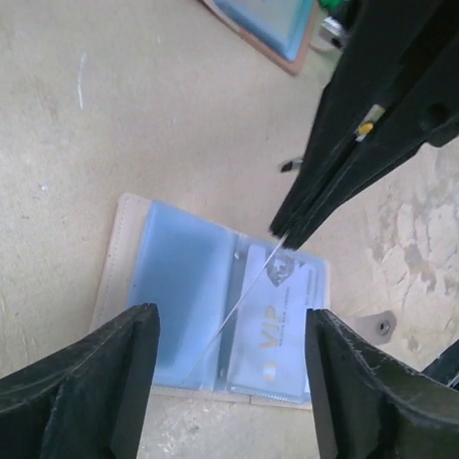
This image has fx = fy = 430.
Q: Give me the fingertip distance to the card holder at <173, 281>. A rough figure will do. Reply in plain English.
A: Distance from the fingertips to the card holder at <173, 281>: 10 cm.
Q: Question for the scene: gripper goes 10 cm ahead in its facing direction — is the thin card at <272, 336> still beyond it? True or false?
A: False
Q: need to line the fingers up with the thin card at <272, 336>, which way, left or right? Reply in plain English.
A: Compared with the jaws, the thin card at <272, 336> is off to the right.
